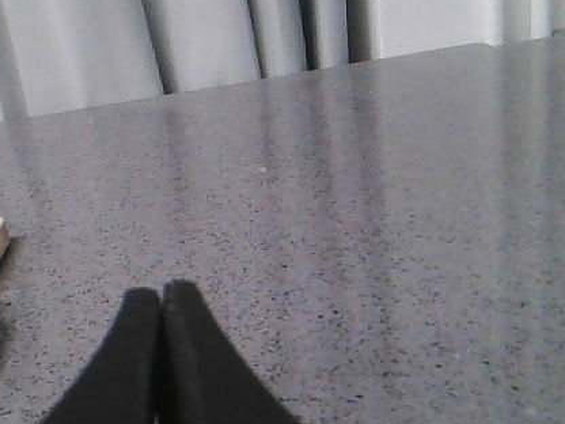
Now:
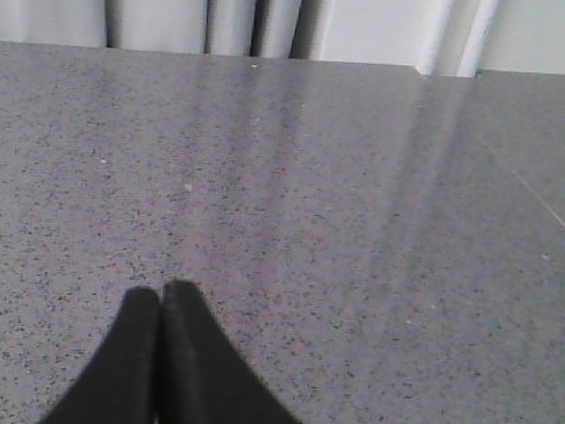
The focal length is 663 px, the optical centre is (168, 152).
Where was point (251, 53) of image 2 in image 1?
[309, 68]
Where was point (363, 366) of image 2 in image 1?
[490, 267]
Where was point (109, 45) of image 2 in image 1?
[167, 93]
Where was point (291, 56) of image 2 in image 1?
[351, 61]
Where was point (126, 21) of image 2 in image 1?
[179, 65]
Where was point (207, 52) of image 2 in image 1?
[264, 77]
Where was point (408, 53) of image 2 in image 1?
[472, 30]
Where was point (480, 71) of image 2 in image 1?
[556, 30]
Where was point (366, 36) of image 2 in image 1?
[422, 23]
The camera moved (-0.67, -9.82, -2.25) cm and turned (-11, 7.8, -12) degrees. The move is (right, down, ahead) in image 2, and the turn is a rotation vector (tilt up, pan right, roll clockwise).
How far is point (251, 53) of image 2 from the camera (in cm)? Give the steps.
Match in image 1: (309, 68)
Lens distortion: small
With the camera's turn undone = (309, 68) rotated by (11, -7.8, 12) degrees = (249, -39)
Shift in y = -39 − 53 = -92 px
Pixels from centre = -39 − 152 = -191 px
Depth = (focal length × move down − pixels from centre × move ahead) / shift = (663 × (-9.82) − (-191) × (-2.25)) / (-92) = (-6510.66 − 429.75) / (-92) = -6940.41 / (-92) = 75.4 cm
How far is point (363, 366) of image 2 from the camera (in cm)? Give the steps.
Match in image 1: (490, 267)
Lens distortion: small
With the camera's turn undone = (490, 267) rotated by (11, -7.8, 12) degrees = (364, 187)
Shift in y = 187 − 366 = -179 px
Pixels from centre = 187 − 152 = 35 px
Depth = (focal length × move down − pixels from centre × move ahead) / shift = (663 × (-9.82) − 35 × (-2.25)) / (-179) = (-6510.66 − (-78.75)) / (-179) = -6431.91 / (-179) = 35.9 cm
